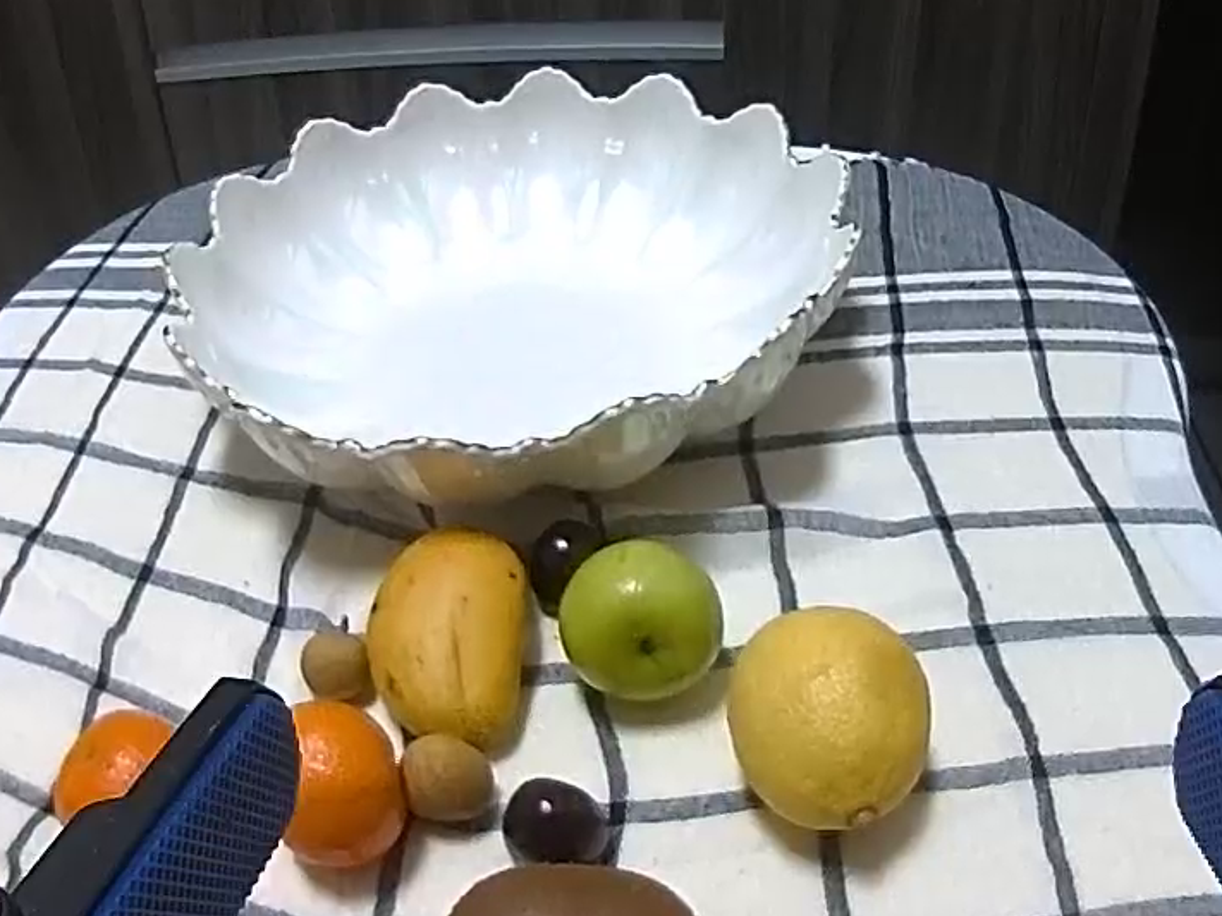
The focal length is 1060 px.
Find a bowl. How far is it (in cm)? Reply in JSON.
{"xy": [310, 263], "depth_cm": 46.2}
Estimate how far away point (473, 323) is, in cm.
46.6
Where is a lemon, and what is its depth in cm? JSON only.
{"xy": [827, 719], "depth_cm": 25.1}
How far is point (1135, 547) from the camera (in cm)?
36.0
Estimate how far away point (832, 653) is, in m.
0.26
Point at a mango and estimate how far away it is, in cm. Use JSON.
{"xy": [449, 631], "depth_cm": 29.2}
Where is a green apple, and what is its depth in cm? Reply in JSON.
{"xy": [640, 621], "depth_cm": 29.2}
